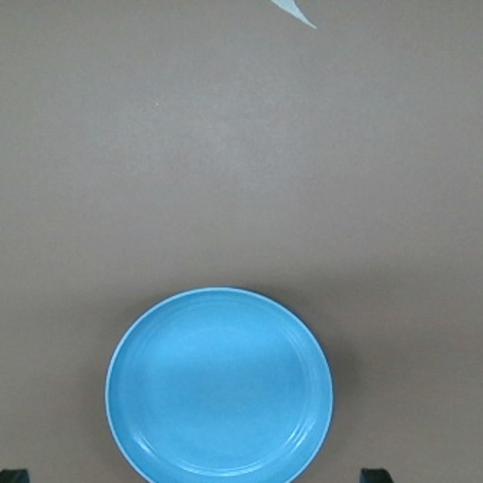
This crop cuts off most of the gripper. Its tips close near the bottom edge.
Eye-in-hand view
How far is the blue plate at x=220, y=397 beyond where the jaws currently end, along the gripper axis? Tell me briefly.
Around 332 mm forward.
